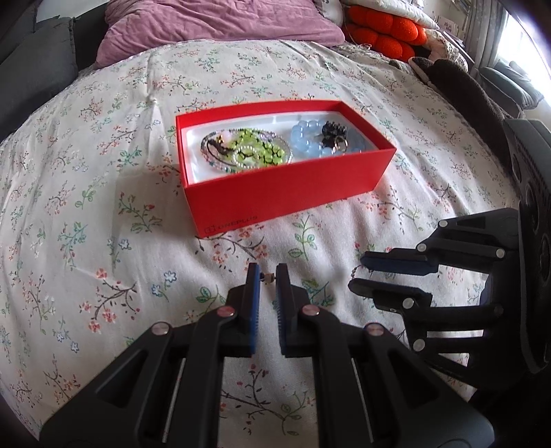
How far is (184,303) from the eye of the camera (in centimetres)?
13.0

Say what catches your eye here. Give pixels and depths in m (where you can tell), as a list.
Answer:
- red open box (285,192): 0.150 m
- orange cushion (382,31)
- small bead earring (268,277): 0.149 m
- floral bedspread (103,224): 0.146 m
- purple pillow (214,31)

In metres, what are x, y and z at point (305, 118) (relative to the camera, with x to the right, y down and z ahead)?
(0.040, -0.102, 0.199)

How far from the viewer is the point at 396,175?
0.215 metres

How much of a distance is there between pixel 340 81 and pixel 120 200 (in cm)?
43.2

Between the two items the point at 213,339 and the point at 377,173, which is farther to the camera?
the point at 377,173

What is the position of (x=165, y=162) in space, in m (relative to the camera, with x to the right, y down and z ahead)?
(-0.102, -0.055, 0.193)

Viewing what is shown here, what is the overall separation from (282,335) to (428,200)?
0.795 ft

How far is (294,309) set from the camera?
3.15 inches

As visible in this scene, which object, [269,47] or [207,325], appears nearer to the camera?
[207,325]

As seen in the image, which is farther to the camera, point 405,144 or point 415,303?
point 405,144

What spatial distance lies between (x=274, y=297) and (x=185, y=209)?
3.97 inches

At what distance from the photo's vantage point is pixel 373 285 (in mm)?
123

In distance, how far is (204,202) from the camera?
127 millimetres

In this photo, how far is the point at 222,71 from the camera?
301 millimetres

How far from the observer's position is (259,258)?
0.156 m

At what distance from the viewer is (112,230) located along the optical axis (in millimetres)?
145

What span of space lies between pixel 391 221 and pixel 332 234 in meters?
0.066
